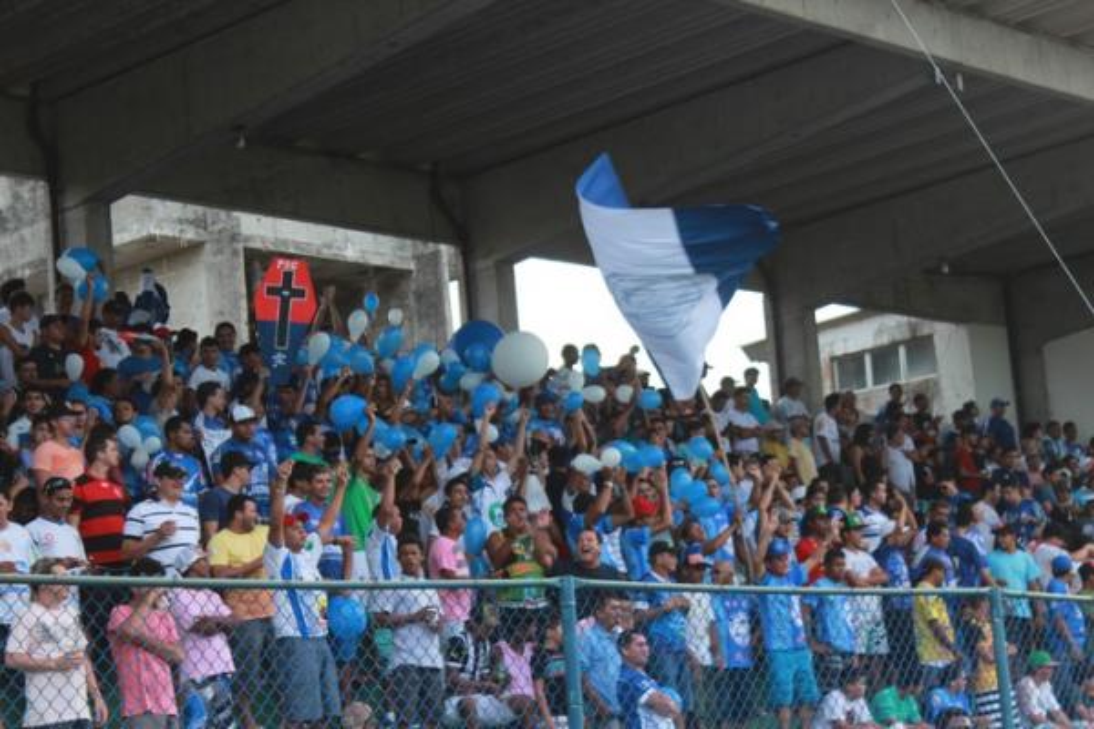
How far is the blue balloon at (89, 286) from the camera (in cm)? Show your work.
Edges: (76, 288), (109, 288)
Actual size ≈ 23.7 cm
Size in pixels = 109 − 76 = 33 px
Focal length ≈ 2150 px
Distance = focal length × actual size / size in pixels = 2150 × 23.7 / 33 = 1544.1 cm
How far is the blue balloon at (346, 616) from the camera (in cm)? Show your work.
Edges: (346, 595), (346, 639)
Actual size ≈ 19.2 cm
Size in pixels = 639 − 595 = 44 px
Distance = focal length × actual size / size in pixels = 2150 × 19.2 / 44 = 938.2 cm
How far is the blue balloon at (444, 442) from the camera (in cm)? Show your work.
Edges: (442, 422), (442, 457)
Actual size ≈ 24.7 cm
Size in pixels = 457 − 422 = 35 px
Distance = focal length × actual size / size in pixels = 2150 × 24.7 / 35 = 1517.3 cm
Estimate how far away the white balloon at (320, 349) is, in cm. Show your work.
Edges: (318, 331), (318, 363)
Actual size ≈ 23.3 cm
Size in pixels = 363 − 331 = 32 px
Distance = focal length × actual size / size in pixels = 2150 × 23.3 / 32 = 1565.5 cm
